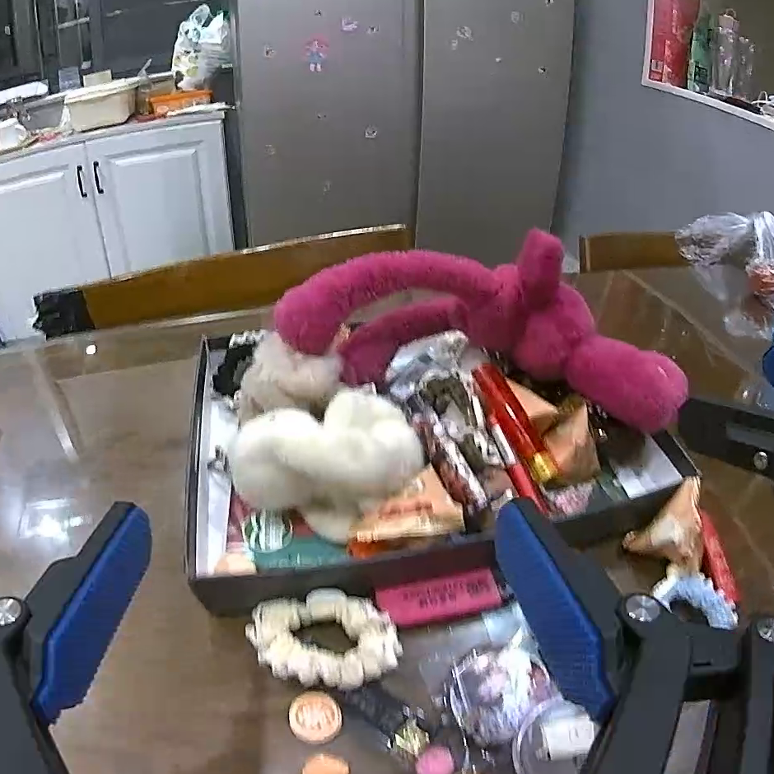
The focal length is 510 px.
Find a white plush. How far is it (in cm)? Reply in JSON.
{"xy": [322, 450], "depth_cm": 24.5}
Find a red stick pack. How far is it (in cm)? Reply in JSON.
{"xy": [511, 426], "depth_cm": 28.4}
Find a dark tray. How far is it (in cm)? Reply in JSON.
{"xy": [196, 475], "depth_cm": 29.1}
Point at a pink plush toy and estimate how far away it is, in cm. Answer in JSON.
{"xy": [552, 327], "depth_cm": 28.8}
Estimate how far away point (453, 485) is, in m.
0.26
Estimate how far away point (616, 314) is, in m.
0.50
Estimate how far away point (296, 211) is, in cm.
124.3
